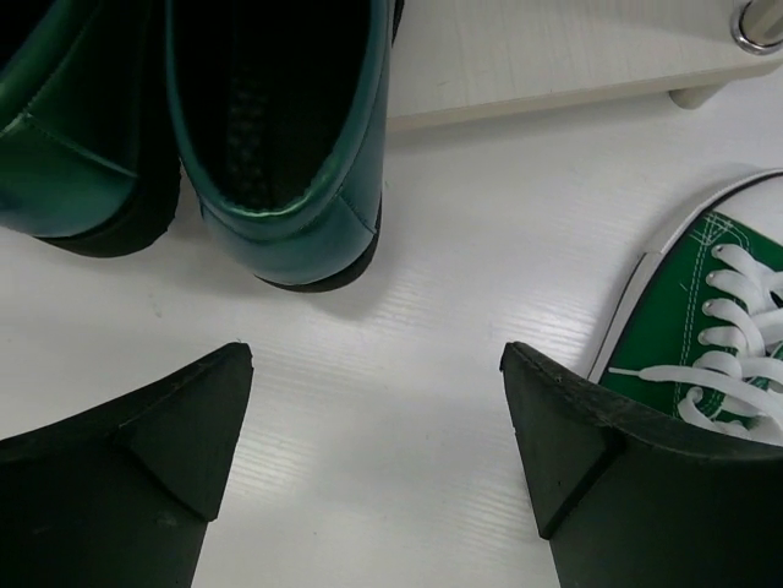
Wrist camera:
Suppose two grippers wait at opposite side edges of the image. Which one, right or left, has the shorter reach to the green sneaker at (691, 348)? Right.
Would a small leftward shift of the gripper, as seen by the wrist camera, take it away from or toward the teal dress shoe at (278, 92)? Toward.
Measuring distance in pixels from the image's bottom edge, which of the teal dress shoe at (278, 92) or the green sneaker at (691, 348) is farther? The teal dress shoe.
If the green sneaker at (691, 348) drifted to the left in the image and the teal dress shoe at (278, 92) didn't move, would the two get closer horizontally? Yes.
